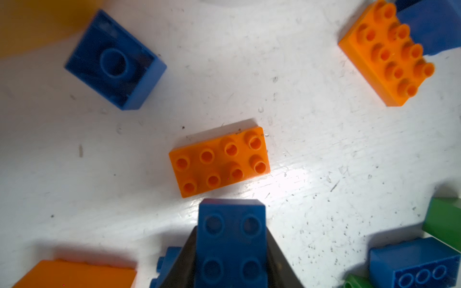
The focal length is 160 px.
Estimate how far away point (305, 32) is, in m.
0.109
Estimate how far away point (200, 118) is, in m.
0.111
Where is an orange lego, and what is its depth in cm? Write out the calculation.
Location: (377, 44)
Opposite edges: (360, 17), (417, 89)
Apparent span = sqrt((417 - 360)^2 + (89 - 17)^2) = 92 px
True span: about 6.2 cm
Depth = focal length * true span / apparent span = 160 * 6.2 / 92 = 10.8 cm
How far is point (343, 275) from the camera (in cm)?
15.2
